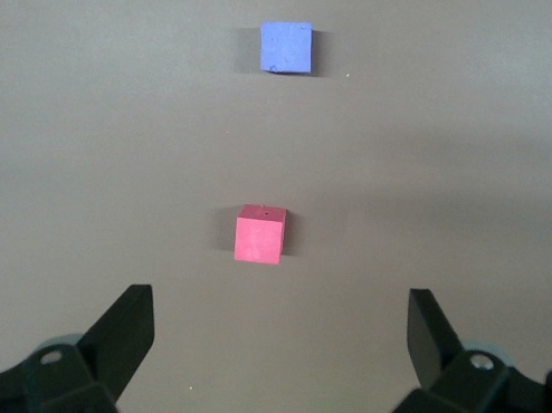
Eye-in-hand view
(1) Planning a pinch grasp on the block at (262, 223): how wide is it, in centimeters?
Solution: Measured across, the block at (262, 223) comes to 6.1 cm.
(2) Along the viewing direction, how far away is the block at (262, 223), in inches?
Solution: The estimated depth of the block at (262, 223) from the camera is 22.1 in.
